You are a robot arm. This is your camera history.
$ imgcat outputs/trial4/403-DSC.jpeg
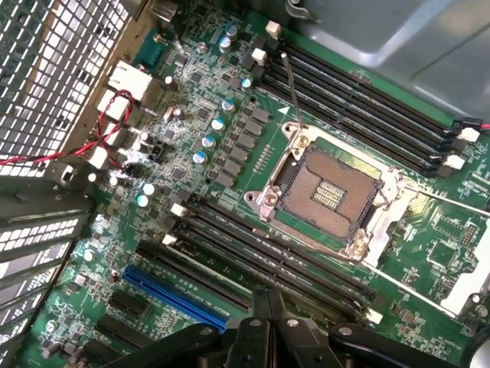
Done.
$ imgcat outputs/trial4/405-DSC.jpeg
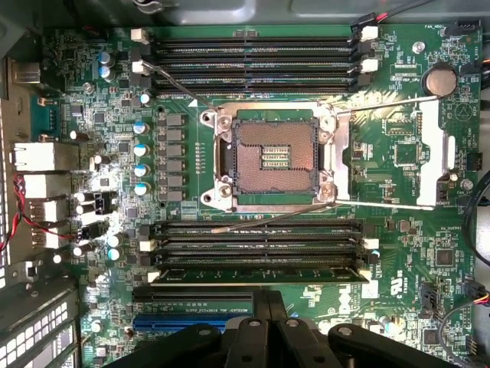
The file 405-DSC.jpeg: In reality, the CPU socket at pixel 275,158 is 6 centimeters wide.
